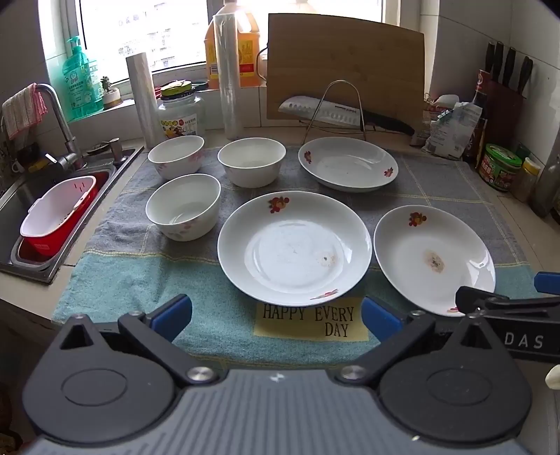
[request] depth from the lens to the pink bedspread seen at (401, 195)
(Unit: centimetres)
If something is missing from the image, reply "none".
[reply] none
